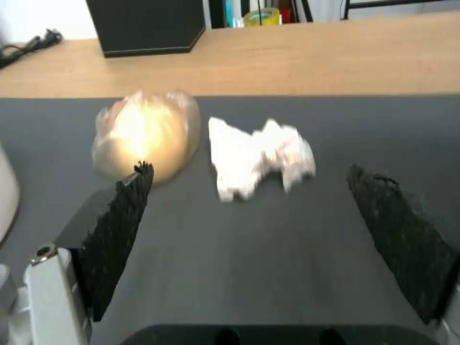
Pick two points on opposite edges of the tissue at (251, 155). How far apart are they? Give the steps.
Real size ≈ 9.6 cm
Edge pixels: (211, 160), (311, 148)
Size in pixels = √((311 - 211)² + (160 - 148)²) = 101 px
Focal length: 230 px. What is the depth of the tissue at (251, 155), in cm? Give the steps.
Distance from the camera = focal length × real size / size in pixels = 230 × 9.6 / 101 = 21.9 cm
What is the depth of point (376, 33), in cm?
46.8
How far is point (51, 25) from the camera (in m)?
0.626
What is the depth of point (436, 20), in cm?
48.9
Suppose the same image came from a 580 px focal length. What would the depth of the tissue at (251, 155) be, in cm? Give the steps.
Distance from the camera = focal length × real size / size in pixels = 580 × 9.6 / 101 = 55.1 cm
